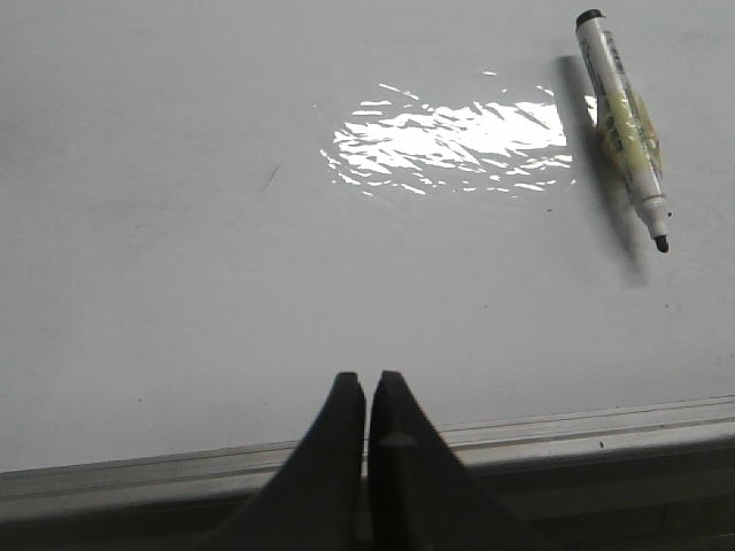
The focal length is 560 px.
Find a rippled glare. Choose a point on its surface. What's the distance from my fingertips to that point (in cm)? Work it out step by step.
Where the fingertips would meet: pixel (366, 413), depth ~ 11.6 cm
Rippled glare: pixel (417, 146), depth ~ 30.5 cm
Forward = object depth - fingertip depth = 30.5 - 11.6 = 18.9 cm
Right of the fingertips ~ 2.7 cm
Down from the fingertips ~ -9.0 cm
Distance = sqrt(forward**2 + right**2 + down**2) = sqrt(18.9**2 + 2.7**2 + (-9.0)**2) = 21.1 cm
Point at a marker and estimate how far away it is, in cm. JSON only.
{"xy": [626, 131], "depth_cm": 28.2}
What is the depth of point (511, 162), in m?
0.305
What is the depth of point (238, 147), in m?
0.292
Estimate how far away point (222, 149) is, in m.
0.290
